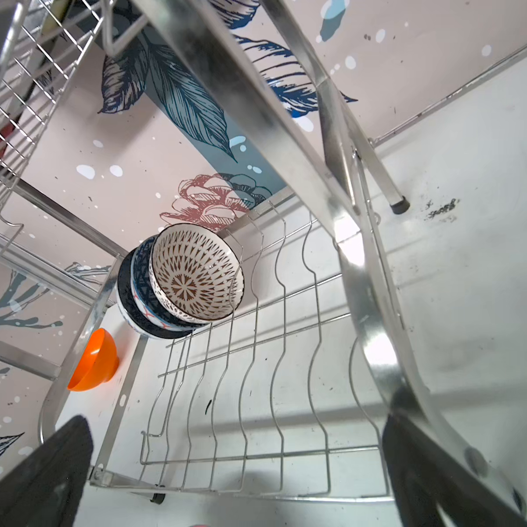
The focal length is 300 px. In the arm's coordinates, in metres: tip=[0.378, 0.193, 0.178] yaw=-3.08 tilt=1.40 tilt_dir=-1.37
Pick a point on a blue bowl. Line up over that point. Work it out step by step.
Blue bowl: pixel (152, 310)
Spot straight below the gripper: (415, 525)
Offset right in the picture: about -0.146 m
Offset up in the picture: about 0.162 m
Picture right, in the arm's axes = (cos(yaw), sin(yaw)) = (cos(-3.08), sin(-3.08)) = (-0.998, -0.062)
Picture up, in the arm's axes = (-sin(yaw), cos(yaw)) = (0.062, -0.998)
Move = offset right * picture right + offset up * picture up = -0.146 * (-0.998, -0.062) + 0.162 * (0.062, -0.998) = (0.156, -0.153) m
Target = tip + move = (0.378, 0.193) + (0.156, -0.153) = (0.534, 0.040) m
Length of the move = sqrt(0.156^2 + (-0.153)^2) = 0.219 m
Lined up before moving (within 0.02 m)? 0.219 >= 0.02, so no
